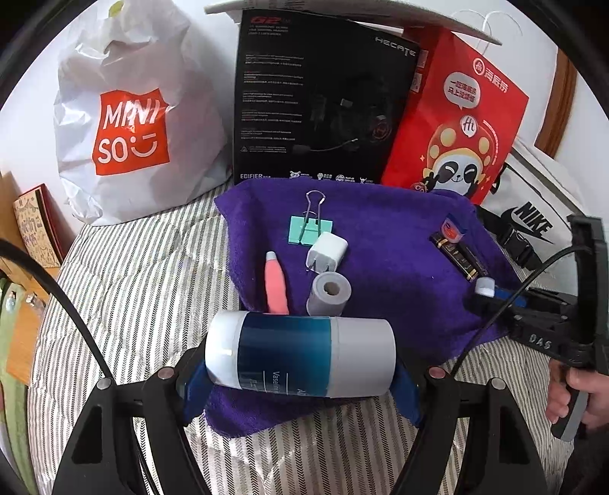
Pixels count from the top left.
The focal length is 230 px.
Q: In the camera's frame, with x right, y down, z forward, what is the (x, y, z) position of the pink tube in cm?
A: (-1.9, 1.4, 18.5)
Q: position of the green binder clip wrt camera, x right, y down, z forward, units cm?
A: (1.0, -3.4, 22.6)
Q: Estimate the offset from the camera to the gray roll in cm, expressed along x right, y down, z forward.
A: (2.2, 2.2, 17.4)
